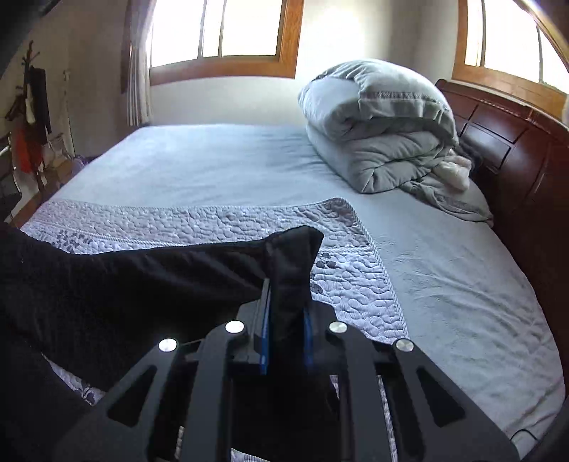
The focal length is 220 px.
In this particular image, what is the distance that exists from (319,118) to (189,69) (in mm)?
1505

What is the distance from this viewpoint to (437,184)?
65.5 cm

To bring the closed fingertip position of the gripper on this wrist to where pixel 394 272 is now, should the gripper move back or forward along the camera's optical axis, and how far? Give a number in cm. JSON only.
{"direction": "forward", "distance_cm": 28.5}

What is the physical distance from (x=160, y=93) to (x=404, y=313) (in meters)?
2.22

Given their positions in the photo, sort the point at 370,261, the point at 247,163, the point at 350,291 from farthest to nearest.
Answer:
1. the point at 247,163
2. the point at 370,261
3. the point at 350,291

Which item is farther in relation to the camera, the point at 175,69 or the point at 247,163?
the point at 175,69

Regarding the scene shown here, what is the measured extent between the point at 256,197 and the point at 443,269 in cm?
53.9

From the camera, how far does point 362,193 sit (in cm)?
66.6

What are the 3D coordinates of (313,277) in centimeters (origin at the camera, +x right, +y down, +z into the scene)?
(5.2, 8.3, 40.3)

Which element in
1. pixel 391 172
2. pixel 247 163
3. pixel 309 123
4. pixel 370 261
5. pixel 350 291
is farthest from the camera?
pixel 309 123

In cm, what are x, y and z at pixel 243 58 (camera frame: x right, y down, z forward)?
(-35.4, -146.1, 136.6)

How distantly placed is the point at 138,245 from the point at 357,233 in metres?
0.53

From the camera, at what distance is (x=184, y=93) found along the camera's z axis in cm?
145.0

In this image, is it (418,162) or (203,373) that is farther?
(418,162)

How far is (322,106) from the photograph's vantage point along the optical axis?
0.72 metres

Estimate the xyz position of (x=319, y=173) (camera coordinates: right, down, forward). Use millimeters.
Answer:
(121, -219, 772)

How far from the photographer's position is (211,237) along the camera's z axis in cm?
47.7

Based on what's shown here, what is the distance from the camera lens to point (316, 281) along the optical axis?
39.6 cm

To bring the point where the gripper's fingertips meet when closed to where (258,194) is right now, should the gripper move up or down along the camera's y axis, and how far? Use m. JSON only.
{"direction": "up", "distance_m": 0.152}

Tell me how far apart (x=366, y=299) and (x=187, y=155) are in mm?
882

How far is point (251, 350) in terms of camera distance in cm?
6.5

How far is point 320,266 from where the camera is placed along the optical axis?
422 mm

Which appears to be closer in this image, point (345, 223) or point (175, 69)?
point (345, 223)

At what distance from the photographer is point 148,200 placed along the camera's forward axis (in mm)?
585

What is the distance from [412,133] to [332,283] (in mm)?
653

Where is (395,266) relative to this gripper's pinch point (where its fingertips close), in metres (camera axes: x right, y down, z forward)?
(0.237, 0.036, 0.298)

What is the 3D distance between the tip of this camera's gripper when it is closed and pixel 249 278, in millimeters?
34
